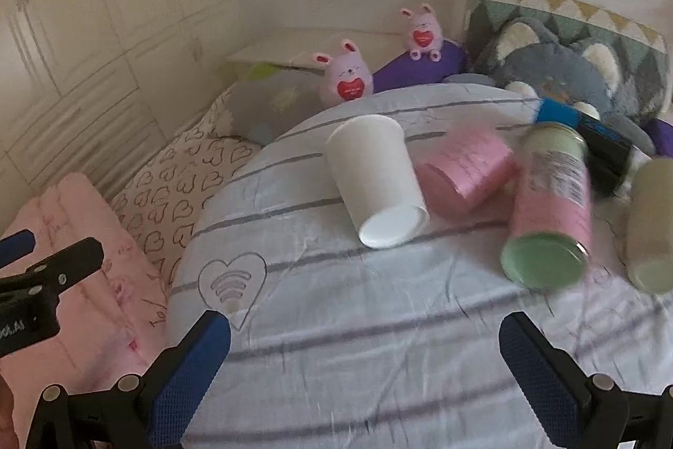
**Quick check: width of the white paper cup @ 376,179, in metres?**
I'd estimate 0.058 metres.

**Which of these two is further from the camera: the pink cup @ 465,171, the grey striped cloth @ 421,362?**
The pink cup lies farther out.

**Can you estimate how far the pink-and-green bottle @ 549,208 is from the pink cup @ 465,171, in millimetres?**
Best guess: 73 millimetres.

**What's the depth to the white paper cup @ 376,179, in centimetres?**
It's roughly 22.6 centimetres from the lens.

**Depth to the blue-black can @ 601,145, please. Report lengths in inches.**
Roughly 9.2 inches.

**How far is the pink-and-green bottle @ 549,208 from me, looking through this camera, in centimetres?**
The pink-and-green bottle @ 549,208 sits about 18.4 centimetres away.

